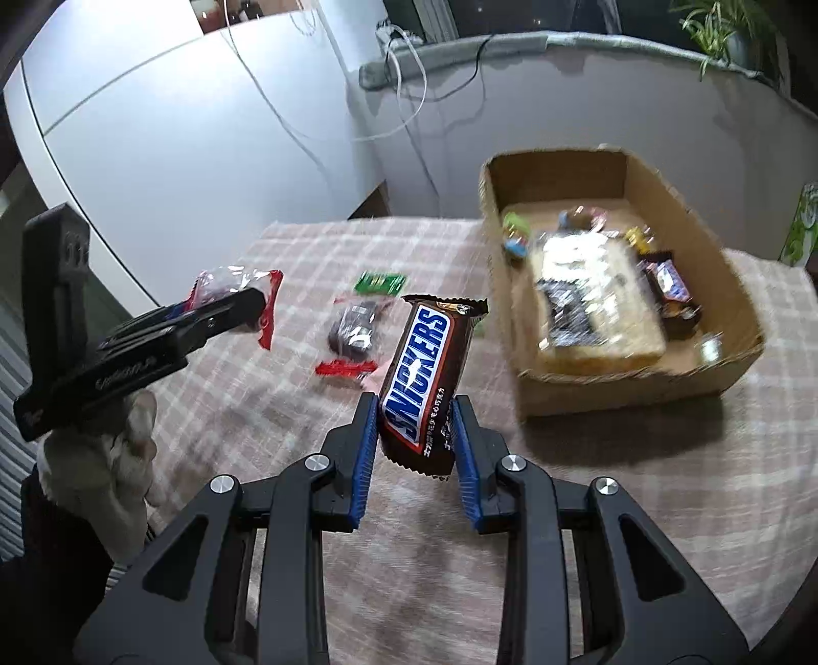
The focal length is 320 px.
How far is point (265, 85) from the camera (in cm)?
40.4
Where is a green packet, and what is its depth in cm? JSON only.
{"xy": [373, 282], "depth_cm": 29.3}
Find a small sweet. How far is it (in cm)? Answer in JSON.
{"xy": [422, 379], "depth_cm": 11.3}
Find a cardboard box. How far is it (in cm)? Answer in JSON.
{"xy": [538, 183], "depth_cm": 29.3}
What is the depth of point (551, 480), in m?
0.068
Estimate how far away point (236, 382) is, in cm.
26.7
